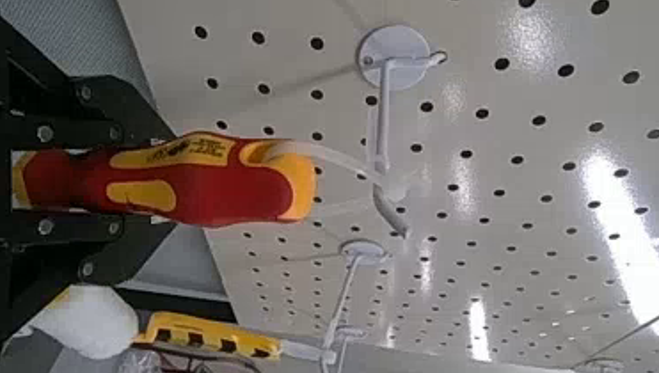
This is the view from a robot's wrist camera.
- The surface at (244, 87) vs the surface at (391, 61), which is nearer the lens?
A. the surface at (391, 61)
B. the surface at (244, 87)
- A
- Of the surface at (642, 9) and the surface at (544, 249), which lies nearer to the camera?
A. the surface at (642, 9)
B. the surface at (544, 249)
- A
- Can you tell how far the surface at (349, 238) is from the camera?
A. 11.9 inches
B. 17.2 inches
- A
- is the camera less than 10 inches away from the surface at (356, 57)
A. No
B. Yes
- B
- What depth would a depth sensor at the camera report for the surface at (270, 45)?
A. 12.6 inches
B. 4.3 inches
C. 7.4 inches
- C
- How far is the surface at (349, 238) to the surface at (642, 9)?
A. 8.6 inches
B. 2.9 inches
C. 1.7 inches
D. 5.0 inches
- A
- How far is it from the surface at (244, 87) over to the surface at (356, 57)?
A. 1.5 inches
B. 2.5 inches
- B
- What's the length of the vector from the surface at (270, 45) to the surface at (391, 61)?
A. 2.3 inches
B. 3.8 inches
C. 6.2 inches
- A
